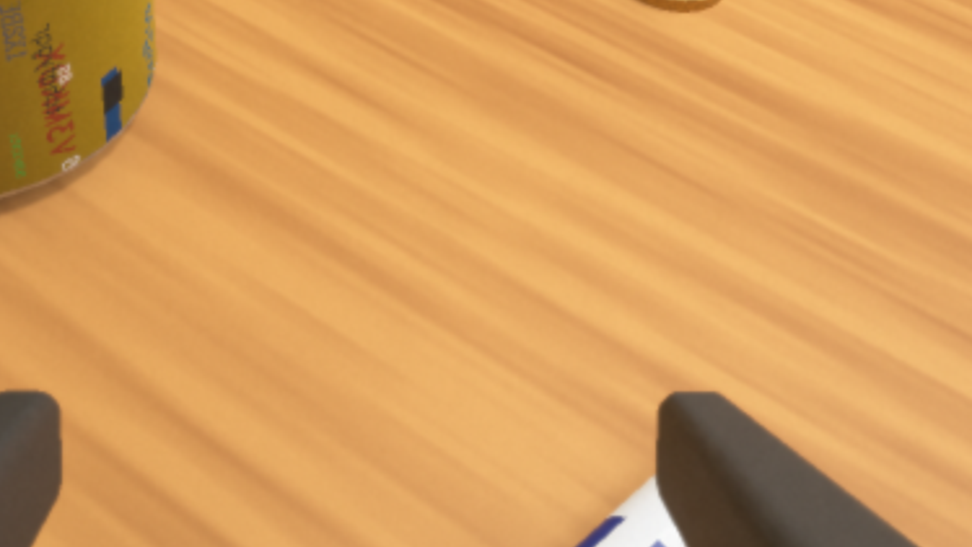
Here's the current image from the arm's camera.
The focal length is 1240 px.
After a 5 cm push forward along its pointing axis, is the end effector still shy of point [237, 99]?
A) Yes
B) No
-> A
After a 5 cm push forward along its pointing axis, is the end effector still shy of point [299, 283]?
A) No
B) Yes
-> B
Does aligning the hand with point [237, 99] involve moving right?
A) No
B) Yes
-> A
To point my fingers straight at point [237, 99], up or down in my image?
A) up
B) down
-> A
